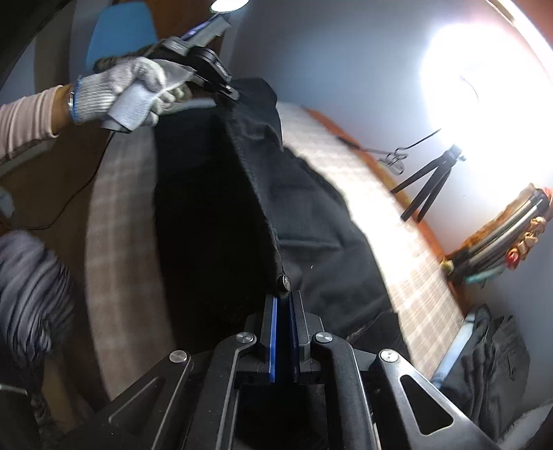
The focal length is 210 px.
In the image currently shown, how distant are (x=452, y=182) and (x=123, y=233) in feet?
1.975

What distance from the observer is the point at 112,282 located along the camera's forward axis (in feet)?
0.546

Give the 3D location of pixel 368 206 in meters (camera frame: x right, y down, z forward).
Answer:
(0.173, -0.059, 0.381)

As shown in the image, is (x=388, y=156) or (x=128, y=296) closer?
(x=128, y=296)

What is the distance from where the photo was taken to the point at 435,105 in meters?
0.314

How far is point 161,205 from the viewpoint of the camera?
21.8cm

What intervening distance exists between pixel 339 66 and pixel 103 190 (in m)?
0.738

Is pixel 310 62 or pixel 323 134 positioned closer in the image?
pixel 323 134

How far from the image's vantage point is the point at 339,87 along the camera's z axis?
56.0 cm

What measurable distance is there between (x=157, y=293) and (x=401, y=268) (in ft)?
1.159

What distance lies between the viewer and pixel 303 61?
25.66 inches

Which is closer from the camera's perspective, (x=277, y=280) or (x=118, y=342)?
(x=277, y=280)

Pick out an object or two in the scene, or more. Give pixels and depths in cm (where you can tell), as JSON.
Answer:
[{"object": "black tripod", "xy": [432, 182], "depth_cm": 34.0}, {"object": "metal button", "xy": [286, 282]}, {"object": "blue chair", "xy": [121, 31]}, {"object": "bright lamp", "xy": [466, 80]}, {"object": "pants", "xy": [311, 215]}]

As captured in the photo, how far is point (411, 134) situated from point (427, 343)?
18.36 inches

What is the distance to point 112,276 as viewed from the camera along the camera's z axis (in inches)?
6.66

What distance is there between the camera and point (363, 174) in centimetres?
44.6

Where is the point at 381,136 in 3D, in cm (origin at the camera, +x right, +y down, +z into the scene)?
(28.8, -27.9, 49.8)

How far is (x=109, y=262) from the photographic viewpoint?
0.569 feet
